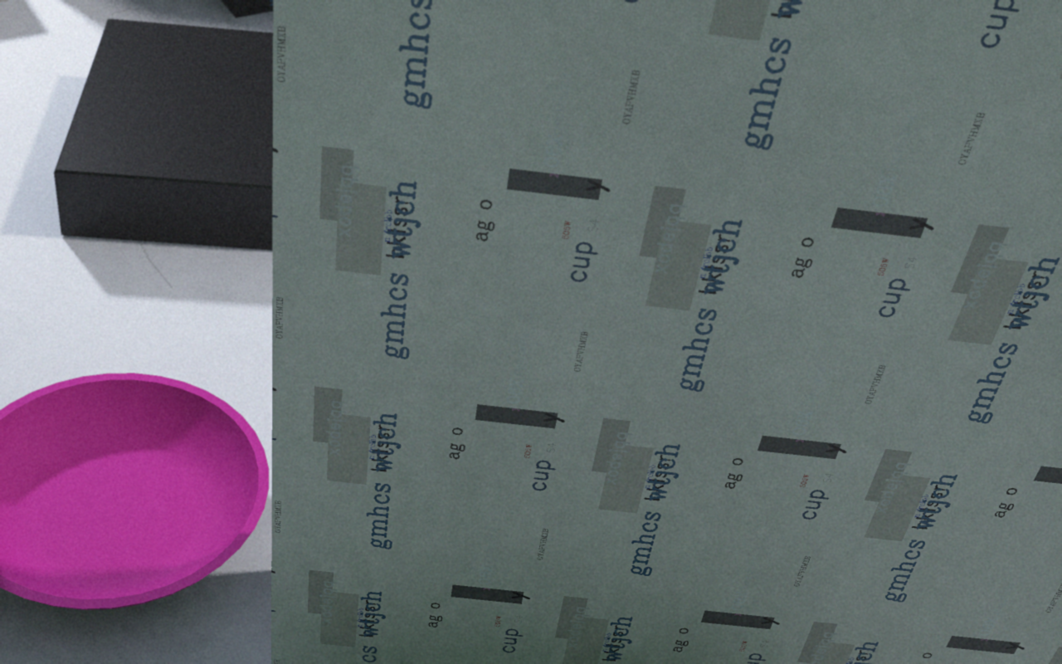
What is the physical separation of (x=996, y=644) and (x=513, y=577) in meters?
0.114

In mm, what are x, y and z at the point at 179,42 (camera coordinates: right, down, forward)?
(-134, -110, 552)

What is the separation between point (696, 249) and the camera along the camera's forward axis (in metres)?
0.262

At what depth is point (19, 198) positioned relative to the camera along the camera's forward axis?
20.32 inches

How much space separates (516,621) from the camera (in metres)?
0.337

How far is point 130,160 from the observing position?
49.4 cm

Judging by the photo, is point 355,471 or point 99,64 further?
point 99,64

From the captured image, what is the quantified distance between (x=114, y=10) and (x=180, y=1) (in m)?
0.029

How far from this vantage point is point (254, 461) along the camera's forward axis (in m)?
0.416

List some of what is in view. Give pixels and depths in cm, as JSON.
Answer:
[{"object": "bowl", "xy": [123, 490], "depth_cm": 41.8}]

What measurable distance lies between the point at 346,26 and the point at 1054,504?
0.178 m

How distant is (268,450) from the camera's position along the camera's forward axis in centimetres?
44.2

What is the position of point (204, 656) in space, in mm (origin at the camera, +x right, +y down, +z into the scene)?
(-87, 86, 385)

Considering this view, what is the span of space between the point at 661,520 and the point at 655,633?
4.0 cm

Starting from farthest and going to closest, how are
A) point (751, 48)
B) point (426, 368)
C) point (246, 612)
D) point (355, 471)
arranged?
point (246, 612) > point (355, 471) > point (426, 368) > point (751, 48)

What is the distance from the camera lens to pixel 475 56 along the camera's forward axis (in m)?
0.237

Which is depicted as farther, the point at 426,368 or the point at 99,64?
the point at 99,64

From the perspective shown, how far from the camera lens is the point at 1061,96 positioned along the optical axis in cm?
23.8
